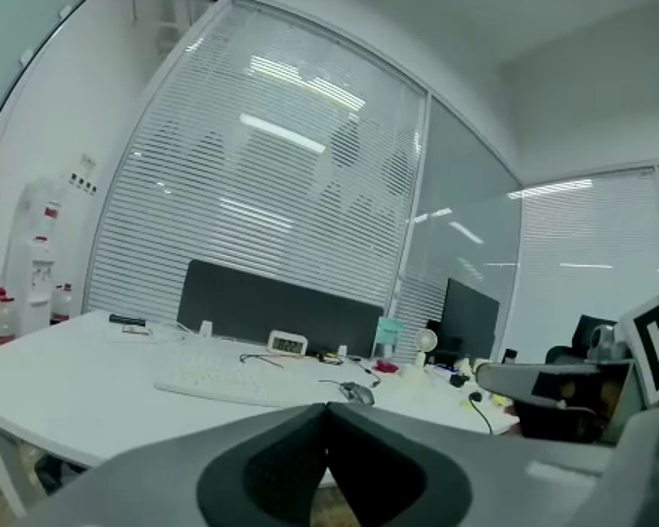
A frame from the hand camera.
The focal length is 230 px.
Can you tell how far the mouse at column 358, row 394 is from the camera (cm)?
Answer: 49.8
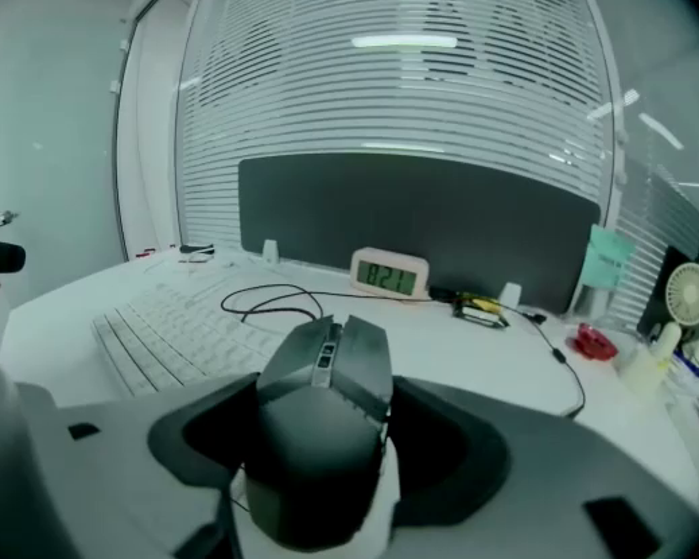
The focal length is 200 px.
Can you tell how far the spot at column 472, row 384 is from the camera (cm)?
Answer: 19.8
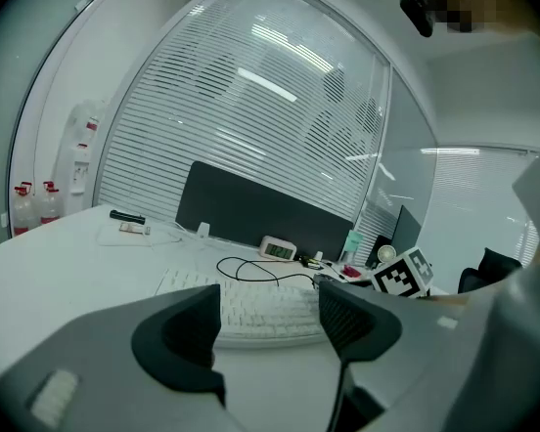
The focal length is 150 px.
Can you tell how far the spot at column 253, row 319 is from the camera (cm)?
Answer: 22.2
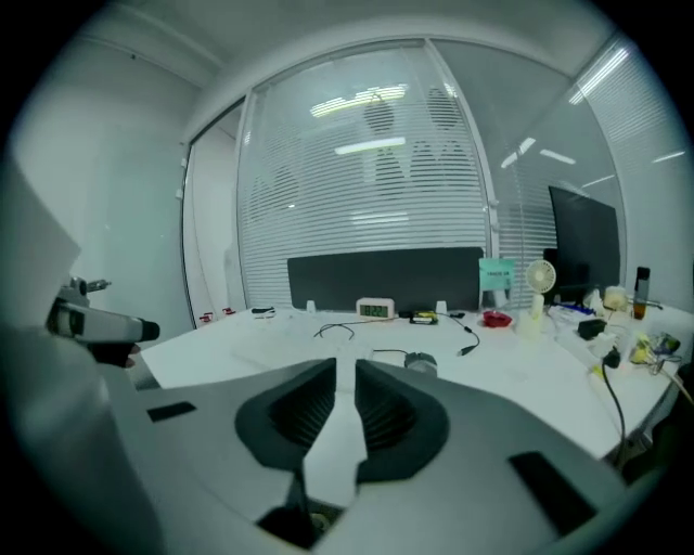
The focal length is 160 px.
Can you tell how far the spot at column 406, row 153 is from the camera (cm)?
Answer: 57.7
